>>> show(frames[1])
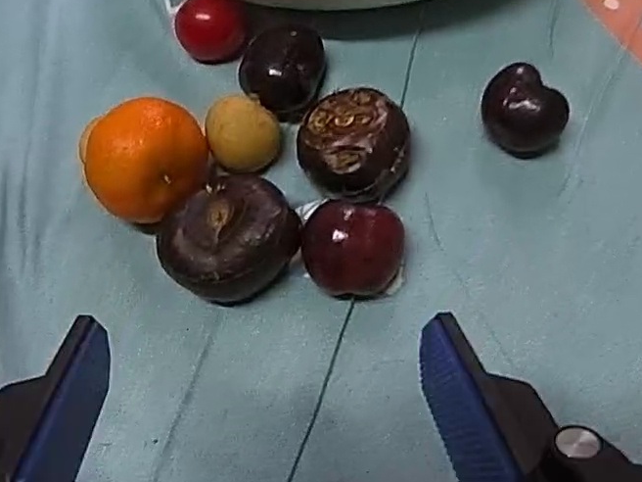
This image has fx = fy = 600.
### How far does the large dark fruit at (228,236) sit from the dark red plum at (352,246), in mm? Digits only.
40

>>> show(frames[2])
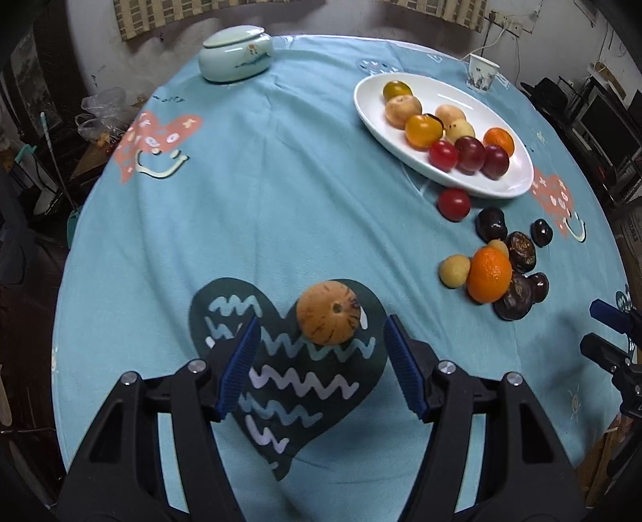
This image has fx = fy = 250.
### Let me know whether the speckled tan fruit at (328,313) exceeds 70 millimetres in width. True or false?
false

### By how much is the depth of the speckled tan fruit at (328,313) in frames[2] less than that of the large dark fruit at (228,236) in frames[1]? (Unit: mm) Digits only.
49

